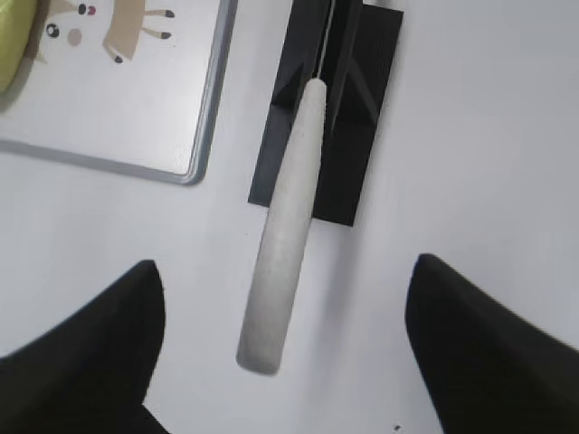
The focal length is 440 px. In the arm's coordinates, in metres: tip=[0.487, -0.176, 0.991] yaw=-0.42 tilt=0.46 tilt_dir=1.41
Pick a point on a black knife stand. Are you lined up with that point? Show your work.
Black knife stand: pixel (329, 117)
Where the gripper would land: (303, 262)
Offset right in the image ≈ 0.011 m
Offset up in the image ≈ 0.064 m
Image right, in the arm's axes = (cos(yaw), sin(yaw)) = (cos(-0.42), sin(-0.42)) = (0.913, -0.408)
Image up, in the arm's axes = (-sin(yaw), cos(yaw)) = (0.408, 0.913)
Move = offset right × image right + offset up × image up = 0.011 × (0.913, -0.408) + 0.064 × (0.408, 0.913) = (0.036, 0.054) m
Target = tip + move = (0.487, -0.176) + (0.036, 0.054) = (0.523, -0.122) m
Distance to move = √(0.036² + 0.054²) = 0.065 m
Lined up (within 0.02 m)? 0.065 ≥ 0.02, so no
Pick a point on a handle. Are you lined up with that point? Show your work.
Handle: pixel (285, 245)
Where the gripper would land: (303, 262)
Offset right in the image ≈ -0.007 m
Offset up in the image ≈ 0.008 m
Image right, in the arm's axes = (cos(yaw), sin(yaw)) = (cos(-0.42), sin(-0.42)) = (0.913, -0.408)
Image up, in the arm's axes = (-sin(yaw), cos(yaw)) = (0.408, 0.913)
Move = offset right × image right + offset up × image up = -0.007 × (0.913, -0.408) + 0.008 × (0.408, 0.913) = (-0.003, 0.010) m
Target = tip + move = (0.487, -0.176) + (-0.003, 0.010) = (0.484, -0.166) m
Distance to move = √((-0.003)² + 0.010²) = 0.010 m
Lined up (within 0.02 m)? 0.010 < 0.02, so yes
